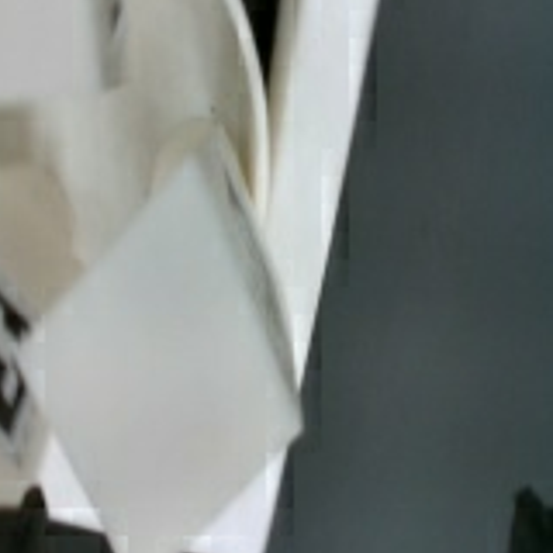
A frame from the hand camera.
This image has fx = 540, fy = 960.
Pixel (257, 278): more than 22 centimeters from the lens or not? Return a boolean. False
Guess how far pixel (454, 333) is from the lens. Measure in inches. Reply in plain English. Pixel (454, 333) sits 8.6 inches from the camera.
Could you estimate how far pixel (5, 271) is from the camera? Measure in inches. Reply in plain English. The camera is separated from pixel (5, 271) by 5.4 inches.
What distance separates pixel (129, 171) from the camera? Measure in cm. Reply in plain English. The z-distance from the camera to pixel (129, 171) is 17.7 centimeters.
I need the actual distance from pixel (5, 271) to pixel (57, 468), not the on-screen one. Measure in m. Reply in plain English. From pixel (5, 271) to pixel (57, 468) it is 0.053 meters.
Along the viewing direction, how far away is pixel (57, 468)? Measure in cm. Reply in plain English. From the viewpoint of this photo, pixel (57, 468) is 17.5 centimeters away.
